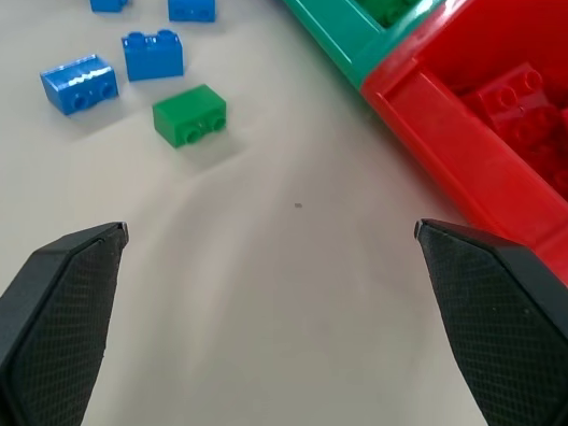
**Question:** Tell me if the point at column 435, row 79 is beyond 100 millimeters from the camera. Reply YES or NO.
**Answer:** YES

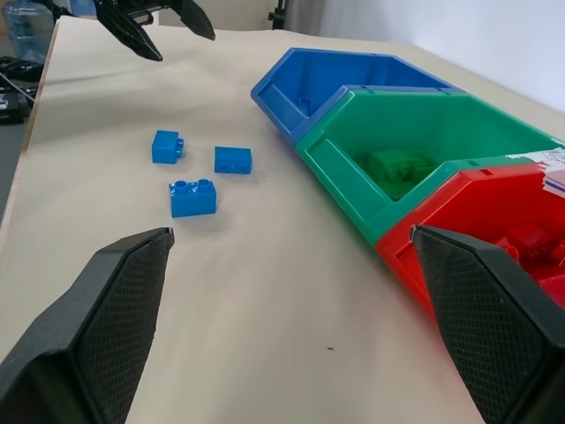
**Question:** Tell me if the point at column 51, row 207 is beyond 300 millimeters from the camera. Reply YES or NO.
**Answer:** NO

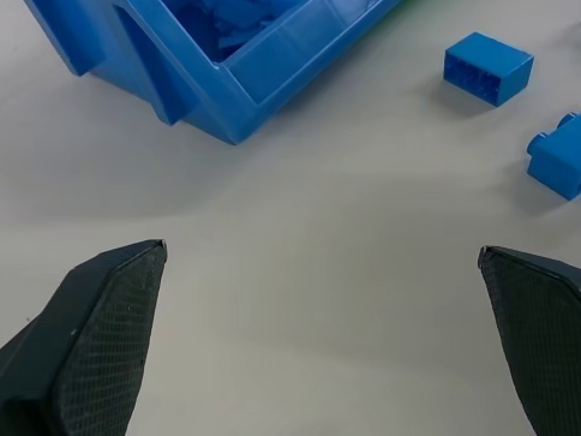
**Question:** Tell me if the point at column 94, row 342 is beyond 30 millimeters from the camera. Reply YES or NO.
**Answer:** YES

